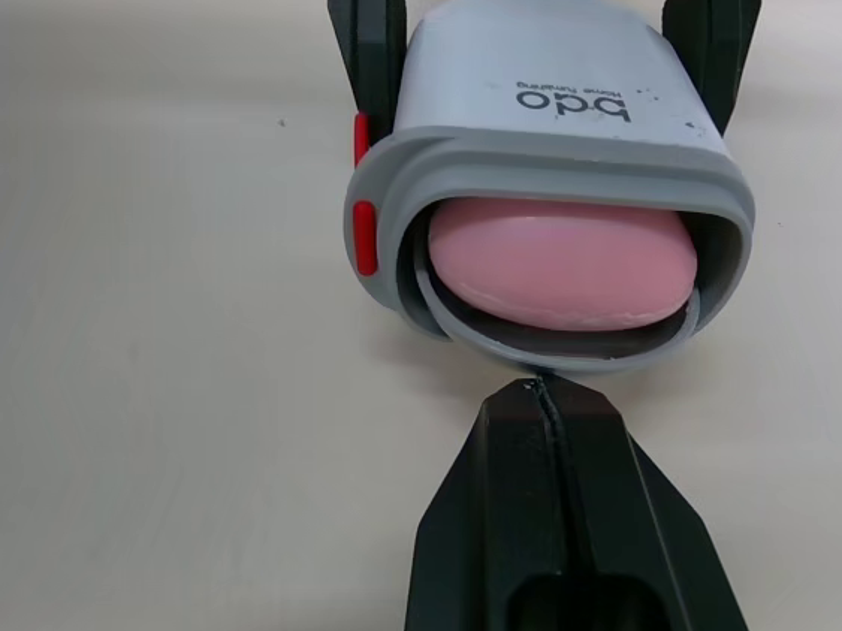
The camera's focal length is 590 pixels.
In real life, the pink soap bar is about 4.8 cm long.
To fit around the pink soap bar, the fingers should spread 2.2 cm.
